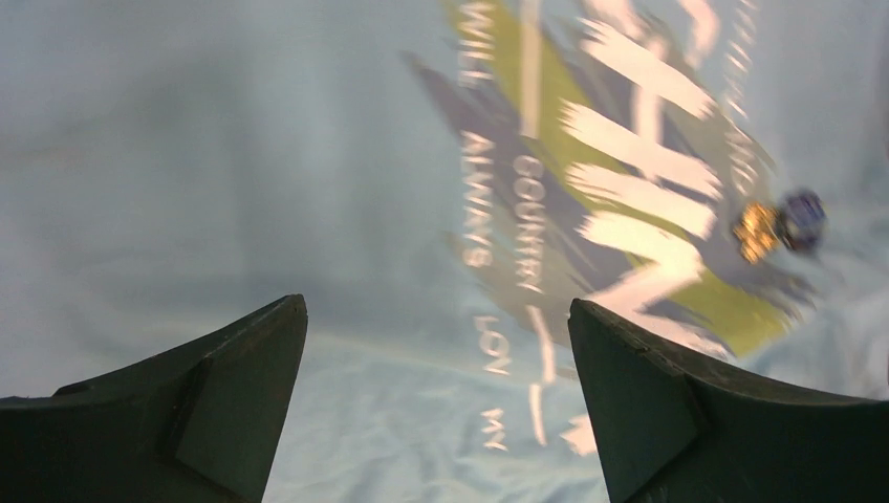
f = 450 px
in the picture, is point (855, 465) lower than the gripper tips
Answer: Yes.
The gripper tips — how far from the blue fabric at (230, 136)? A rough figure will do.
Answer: Around 11 cm.
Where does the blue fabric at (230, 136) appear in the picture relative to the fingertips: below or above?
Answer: Above.
